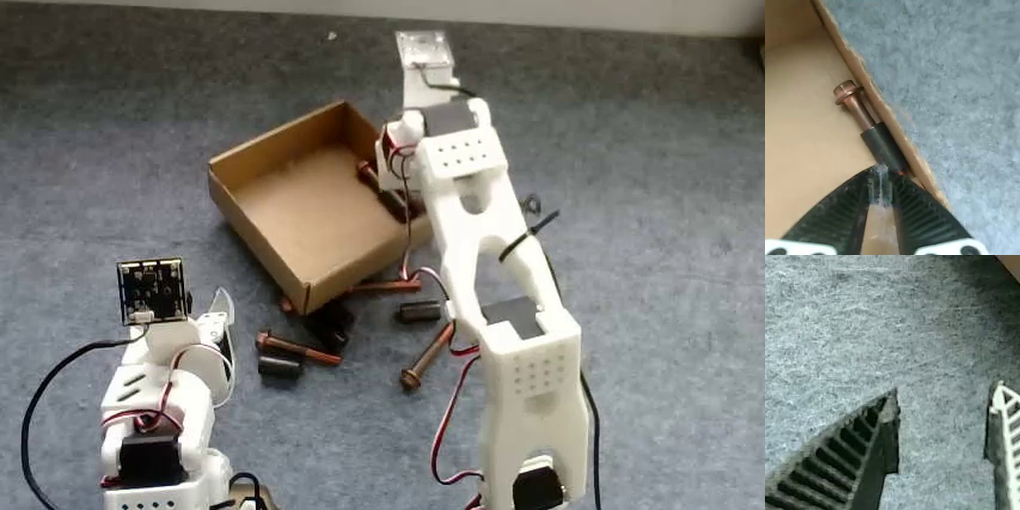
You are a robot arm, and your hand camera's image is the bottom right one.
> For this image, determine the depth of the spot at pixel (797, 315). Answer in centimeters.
21.3 centimeters.
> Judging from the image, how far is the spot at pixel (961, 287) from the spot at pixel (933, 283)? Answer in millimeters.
12 millimeters.
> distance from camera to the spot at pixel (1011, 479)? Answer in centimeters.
9.3 centimeters.
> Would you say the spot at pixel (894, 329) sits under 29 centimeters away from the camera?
Yes.
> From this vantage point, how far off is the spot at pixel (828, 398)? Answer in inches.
7.8 inches.
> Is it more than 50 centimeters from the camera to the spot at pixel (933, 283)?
No.
